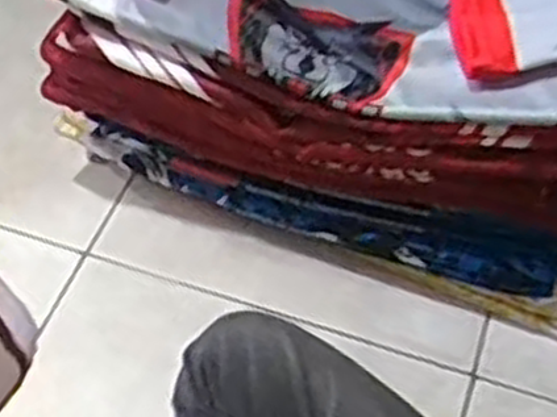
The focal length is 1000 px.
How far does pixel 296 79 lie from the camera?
0.87 m

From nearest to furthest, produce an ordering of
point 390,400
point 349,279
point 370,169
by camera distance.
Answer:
point 390,400 < point 370,169 < point 349,279

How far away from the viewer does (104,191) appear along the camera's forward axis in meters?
1.06

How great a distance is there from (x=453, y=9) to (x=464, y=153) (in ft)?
0.42

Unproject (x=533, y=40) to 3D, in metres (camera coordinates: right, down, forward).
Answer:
(0.196, -0.131, 0.797)

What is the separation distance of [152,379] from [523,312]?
0.34 metres

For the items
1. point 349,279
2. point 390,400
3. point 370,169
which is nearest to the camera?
point 390,400

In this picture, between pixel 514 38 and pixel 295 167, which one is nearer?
pixel 514 38

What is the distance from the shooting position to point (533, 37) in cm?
79.9

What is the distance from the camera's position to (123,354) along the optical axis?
939 millimetres

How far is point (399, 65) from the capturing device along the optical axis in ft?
2.85

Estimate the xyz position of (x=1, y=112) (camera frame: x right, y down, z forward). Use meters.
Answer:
(-0.316, -0.110, 1.111)

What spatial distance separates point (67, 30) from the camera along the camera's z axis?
93.0 cm

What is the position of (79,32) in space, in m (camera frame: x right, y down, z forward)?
(-0.189, -0.168, 0.929)

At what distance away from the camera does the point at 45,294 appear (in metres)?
1.01

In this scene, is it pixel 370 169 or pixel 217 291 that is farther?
pixel 217 291

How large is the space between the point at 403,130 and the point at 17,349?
1.476ft

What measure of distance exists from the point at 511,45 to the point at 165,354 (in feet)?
1.35

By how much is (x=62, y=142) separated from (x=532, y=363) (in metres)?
0.55

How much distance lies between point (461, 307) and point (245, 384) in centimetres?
28.4

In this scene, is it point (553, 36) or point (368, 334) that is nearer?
point (553, 36)

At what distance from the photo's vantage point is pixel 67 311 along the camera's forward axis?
98.7cm

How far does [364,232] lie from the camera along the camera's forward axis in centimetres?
95.3
